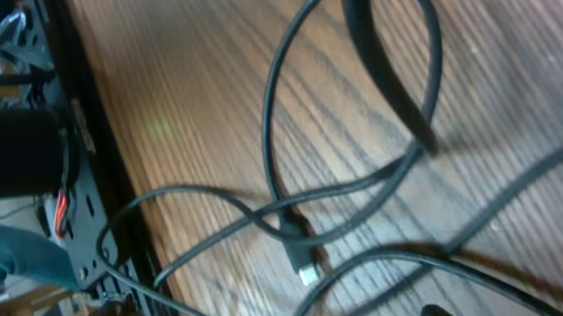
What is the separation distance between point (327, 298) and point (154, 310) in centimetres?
12.9

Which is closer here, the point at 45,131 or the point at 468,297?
the point at 468,297

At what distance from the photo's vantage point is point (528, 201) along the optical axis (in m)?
0.144

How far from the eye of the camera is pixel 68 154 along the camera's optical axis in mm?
294

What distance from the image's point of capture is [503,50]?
5.78 inches

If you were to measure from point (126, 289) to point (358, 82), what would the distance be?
21.1 centimetres

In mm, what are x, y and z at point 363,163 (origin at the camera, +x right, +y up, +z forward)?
(36, -3, 184)

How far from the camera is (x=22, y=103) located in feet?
1.018

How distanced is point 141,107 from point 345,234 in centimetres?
17.5

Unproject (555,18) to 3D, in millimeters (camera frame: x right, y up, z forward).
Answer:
(88, 45, 137)

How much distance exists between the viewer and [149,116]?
0.287 metres

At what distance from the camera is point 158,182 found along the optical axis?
0.933ft

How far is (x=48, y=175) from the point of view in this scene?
0.949 feet

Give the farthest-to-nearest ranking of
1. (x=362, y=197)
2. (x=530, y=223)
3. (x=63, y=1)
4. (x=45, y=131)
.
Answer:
(x=63, y=1) → (x=45, y=131) → (x=362, y=197) → (x=530, y=223)

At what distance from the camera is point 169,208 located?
10.94 inches

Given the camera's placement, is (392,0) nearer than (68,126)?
Yes

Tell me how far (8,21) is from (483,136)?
39.1cm

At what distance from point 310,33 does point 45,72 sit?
22.4 cm

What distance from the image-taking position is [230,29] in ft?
0.763

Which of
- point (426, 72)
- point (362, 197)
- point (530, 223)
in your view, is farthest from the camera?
point (362, 197)

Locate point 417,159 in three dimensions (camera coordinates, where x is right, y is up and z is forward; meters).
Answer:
(0.054, -0.001, 0.168)

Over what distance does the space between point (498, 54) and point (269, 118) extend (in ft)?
0.353

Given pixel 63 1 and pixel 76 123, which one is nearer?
pixel 76 123
